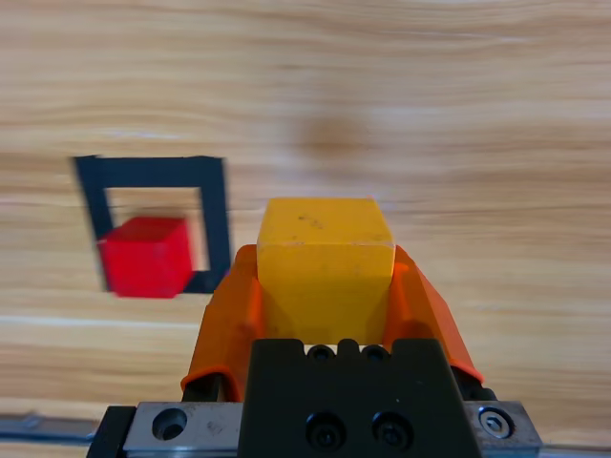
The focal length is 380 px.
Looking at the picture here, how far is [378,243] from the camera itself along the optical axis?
0.373ft

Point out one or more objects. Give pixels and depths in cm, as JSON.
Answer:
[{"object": "red cube", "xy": [142, 256], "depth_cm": 22.1}]

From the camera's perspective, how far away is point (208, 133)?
229mm

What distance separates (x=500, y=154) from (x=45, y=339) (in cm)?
36.9

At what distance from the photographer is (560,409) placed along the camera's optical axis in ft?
0.985

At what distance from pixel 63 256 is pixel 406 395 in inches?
11.15

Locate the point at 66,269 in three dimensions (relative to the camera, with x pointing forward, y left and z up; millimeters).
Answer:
(278, 179, -24)

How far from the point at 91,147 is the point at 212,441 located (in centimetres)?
22.6

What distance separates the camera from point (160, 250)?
0.716 feet

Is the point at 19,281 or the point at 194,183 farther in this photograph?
the point at 19,281

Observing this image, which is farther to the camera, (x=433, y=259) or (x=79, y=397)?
(x=79, y=397)

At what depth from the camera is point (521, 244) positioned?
24.5cm

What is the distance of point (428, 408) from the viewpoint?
0.223 ft

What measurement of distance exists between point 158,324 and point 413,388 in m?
0.263

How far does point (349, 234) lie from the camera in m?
0.118

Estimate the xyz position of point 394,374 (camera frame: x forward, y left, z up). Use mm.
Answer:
(75, -18, -28)

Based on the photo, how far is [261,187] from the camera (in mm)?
241

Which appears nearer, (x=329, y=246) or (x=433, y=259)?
(x=329, y=246)
